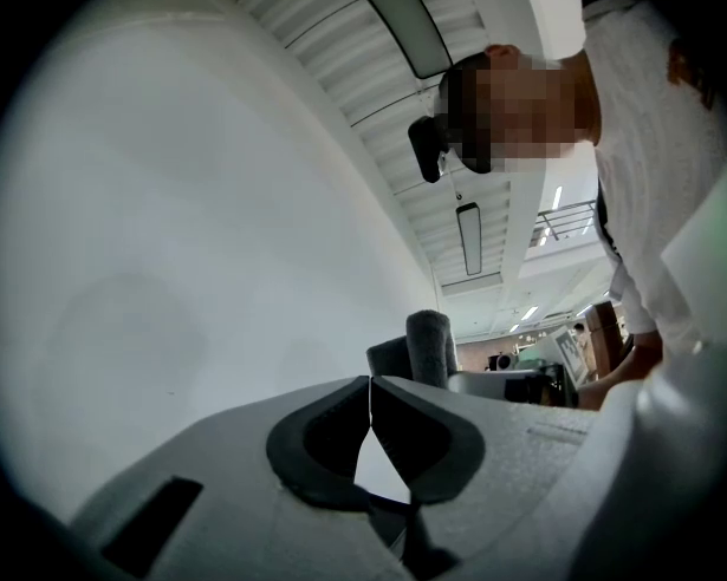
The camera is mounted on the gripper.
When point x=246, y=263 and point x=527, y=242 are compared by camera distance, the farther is point x=527, y=242.
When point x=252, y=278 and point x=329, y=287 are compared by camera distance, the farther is point x=329, y=287.
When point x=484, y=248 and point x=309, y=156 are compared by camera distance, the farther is point x=484, y=248.
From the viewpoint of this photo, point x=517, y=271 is 96.4 inches away.
